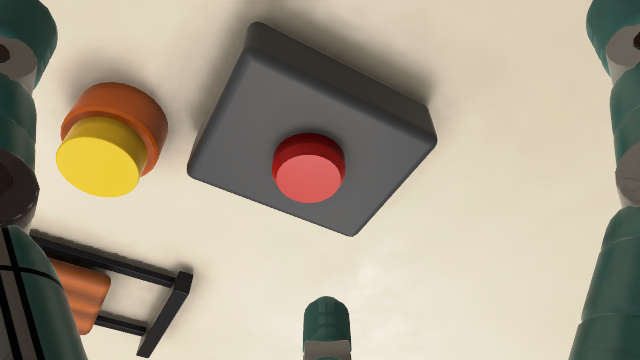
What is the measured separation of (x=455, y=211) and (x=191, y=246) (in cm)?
26.1

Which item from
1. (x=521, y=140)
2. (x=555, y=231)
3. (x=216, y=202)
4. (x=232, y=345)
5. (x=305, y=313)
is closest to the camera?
(x=305, y=313)

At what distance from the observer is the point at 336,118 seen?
1.046 feet

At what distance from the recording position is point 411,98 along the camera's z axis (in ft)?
1.175

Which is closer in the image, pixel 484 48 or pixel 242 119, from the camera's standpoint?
pixel 242 119

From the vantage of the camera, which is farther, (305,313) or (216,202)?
(216,202)

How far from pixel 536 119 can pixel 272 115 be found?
0.699 feet

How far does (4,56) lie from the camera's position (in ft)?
0.256

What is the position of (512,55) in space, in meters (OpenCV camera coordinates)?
(0.138, -0.089, 0.344)

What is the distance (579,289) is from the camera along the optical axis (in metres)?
0.532

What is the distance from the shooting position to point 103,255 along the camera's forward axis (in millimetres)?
489

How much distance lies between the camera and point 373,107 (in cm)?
31.8

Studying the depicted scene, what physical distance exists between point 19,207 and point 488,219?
444mm

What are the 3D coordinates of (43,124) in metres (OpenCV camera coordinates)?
(-0.220, -0.044, 0.381)

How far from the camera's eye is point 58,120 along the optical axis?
37.9 centimetres

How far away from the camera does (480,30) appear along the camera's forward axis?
33.1 centimetres

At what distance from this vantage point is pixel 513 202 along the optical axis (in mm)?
442

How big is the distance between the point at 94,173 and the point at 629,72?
0.335m

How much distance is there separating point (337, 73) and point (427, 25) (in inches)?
2.79

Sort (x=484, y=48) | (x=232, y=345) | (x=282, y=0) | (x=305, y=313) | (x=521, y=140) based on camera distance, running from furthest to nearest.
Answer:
(x=232, y=345), (x=521, y=140), (x=484, y=48), (x=282, y=0), (x=305, y=313)

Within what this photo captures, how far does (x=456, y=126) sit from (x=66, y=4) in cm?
29.5

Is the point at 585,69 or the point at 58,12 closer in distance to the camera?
the point at 58,12

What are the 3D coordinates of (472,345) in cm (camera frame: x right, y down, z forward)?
(19.5, 21.1, 61.1)
